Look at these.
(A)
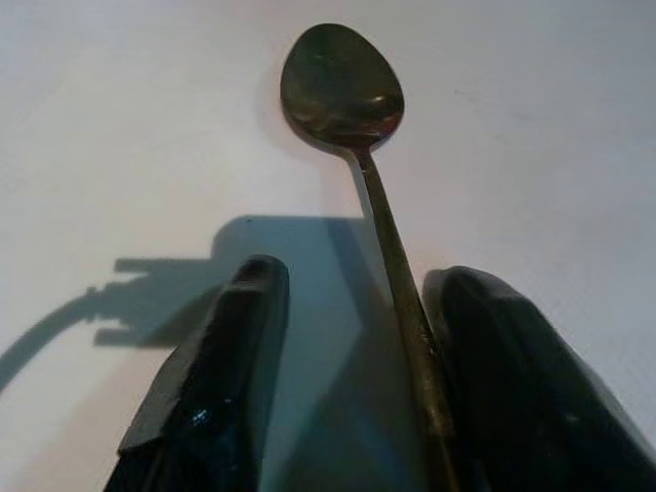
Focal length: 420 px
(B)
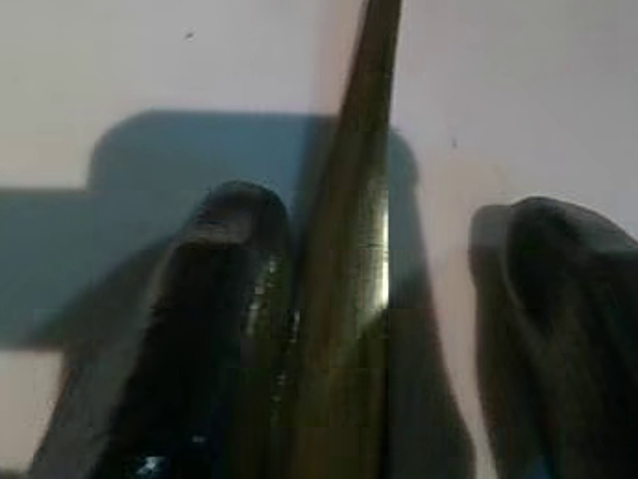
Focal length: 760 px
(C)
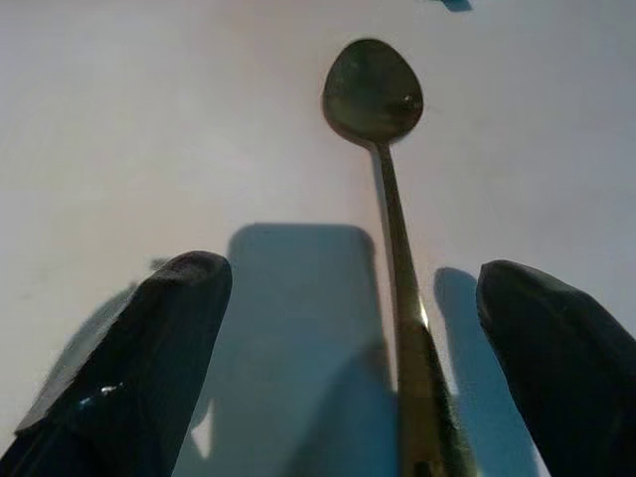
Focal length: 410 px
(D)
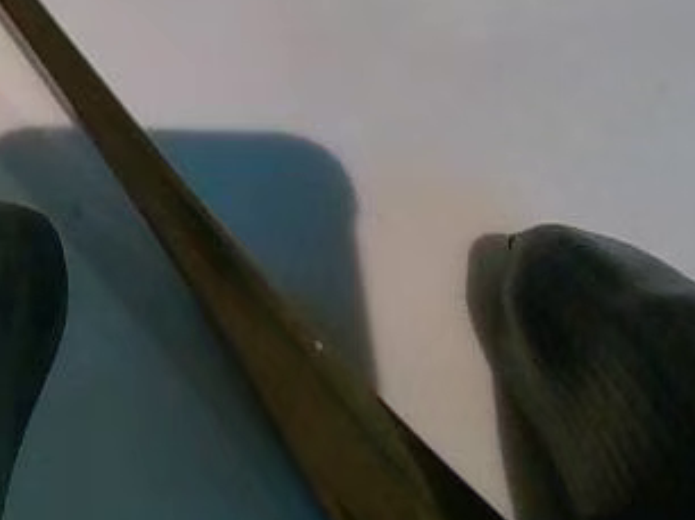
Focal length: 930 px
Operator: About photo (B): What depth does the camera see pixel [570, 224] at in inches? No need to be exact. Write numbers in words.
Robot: Four inches.
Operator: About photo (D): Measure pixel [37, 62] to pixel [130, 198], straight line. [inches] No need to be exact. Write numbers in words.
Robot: One inch.
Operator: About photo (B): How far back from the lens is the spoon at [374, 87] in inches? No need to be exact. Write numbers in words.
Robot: Five inches.
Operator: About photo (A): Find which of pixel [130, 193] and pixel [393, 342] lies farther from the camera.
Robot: Pixel [130, 193].
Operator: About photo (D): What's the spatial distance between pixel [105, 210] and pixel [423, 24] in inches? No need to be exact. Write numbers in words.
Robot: Two inches.
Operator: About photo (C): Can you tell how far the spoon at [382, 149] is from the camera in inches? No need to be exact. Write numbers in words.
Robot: Six inches.
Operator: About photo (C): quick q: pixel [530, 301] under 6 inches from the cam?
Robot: Yes.
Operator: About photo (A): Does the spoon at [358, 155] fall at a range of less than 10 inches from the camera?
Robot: Yes.
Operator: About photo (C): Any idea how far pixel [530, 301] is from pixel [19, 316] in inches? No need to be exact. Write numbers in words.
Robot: Six inches.
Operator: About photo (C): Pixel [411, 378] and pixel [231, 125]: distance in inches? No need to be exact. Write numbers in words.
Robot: Five inches.
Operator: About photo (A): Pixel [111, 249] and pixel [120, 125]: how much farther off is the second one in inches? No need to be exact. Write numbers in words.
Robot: One inch.
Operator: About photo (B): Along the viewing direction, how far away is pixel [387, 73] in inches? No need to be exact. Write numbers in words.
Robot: Five inches.
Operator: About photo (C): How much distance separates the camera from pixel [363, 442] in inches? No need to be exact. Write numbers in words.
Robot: Four inches.
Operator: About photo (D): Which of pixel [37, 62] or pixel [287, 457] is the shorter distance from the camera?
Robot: Pixel [287, 457].
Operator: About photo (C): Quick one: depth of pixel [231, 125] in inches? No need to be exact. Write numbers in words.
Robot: Seven inches.
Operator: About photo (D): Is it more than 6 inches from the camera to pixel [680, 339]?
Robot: No.
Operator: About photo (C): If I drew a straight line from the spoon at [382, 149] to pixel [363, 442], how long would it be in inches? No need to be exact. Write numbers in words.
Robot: Four inches.
